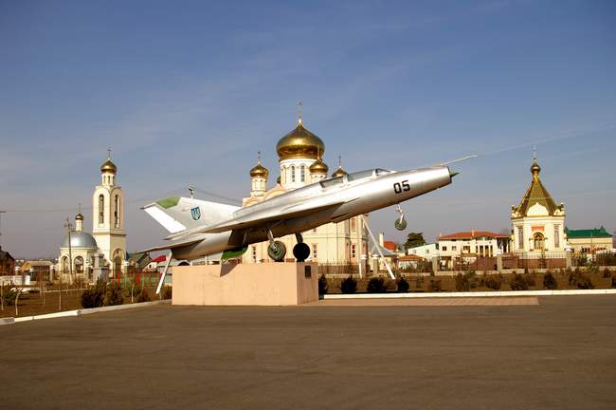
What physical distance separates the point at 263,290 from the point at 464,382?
48.0 ft

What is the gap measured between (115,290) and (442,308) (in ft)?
49.9

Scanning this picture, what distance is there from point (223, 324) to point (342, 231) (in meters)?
60.4

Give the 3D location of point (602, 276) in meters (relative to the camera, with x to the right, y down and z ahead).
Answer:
(23.88, 5.81, 46.44)

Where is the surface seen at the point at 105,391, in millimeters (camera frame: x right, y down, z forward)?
(-2805, 2581, 7934)

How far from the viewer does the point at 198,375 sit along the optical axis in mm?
8852

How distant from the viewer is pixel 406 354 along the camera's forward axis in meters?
10.1

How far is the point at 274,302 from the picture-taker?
859 inches

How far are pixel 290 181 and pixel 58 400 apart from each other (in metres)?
70.3

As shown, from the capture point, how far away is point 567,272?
1801 inches

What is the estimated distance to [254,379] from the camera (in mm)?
8484

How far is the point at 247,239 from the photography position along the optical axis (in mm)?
23859

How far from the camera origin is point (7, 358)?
10992 millimetres

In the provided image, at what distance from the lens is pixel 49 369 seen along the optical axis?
9641 millimetres

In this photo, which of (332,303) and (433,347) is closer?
(433,347)

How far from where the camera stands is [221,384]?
817 cm

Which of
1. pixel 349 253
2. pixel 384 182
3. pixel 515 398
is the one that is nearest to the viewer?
pixel 515 398

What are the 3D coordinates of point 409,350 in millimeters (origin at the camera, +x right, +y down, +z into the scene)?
(1854, 2647, 10414)

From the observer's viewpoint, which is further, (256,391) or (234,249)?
(234,249)

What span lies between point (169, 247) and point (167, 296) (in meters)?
9.48

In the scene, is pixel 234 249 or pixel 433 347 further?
pixel 234 249

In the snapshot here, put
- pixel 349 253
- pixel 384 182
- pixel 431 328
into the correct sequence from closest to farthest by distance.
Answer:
1. pixel 431 328
2. pixel 384 182
3. pixel 349 253

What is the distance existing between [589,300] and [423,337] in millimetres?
11320
